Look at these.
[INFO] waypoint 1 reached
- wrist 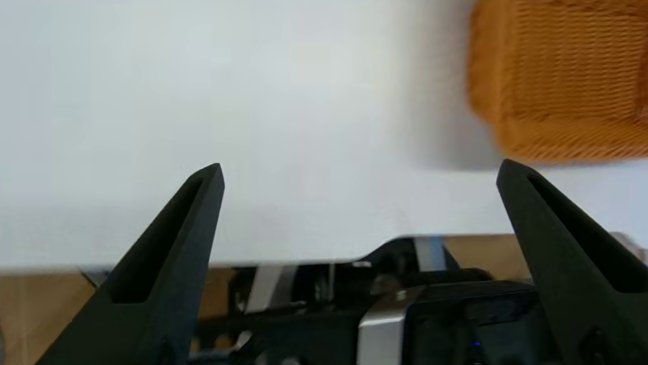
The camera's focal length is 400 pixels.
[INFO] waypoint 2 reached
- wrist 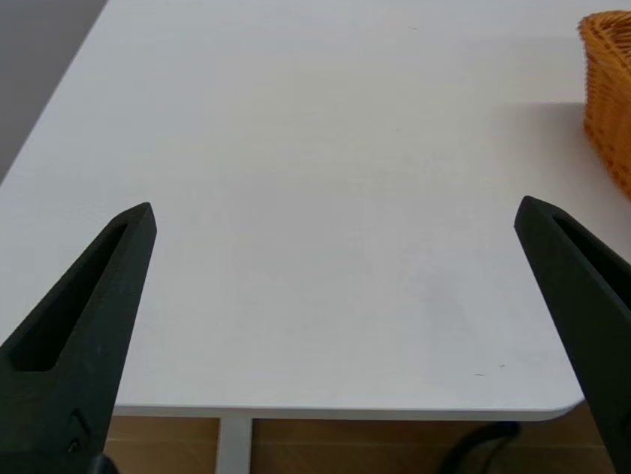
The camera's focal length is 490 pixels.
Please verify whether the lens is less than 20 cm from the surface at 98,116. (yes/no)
No
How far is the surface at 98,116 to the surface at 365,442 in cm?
79.8 cm
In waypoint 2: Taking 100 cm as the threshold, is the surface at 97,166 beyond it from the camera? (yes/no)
No
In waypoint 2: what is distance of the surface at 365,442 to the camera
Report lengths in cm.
96.5 cm
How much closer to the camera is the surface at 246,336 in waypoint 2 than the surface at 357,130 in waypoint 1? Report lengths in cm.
8.4 cm
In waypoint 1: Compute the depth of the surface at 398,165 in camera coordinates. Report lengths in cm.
40.9 cm
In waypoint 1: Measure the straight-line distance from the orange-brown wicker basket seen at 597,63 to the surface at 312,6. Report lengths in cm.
32.5 cm
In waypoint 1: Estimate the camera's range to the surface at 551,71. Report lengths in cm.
42.7 cm
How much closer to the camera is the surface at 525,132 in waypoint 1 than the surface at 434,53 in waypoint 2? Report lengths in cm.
15.1 cm
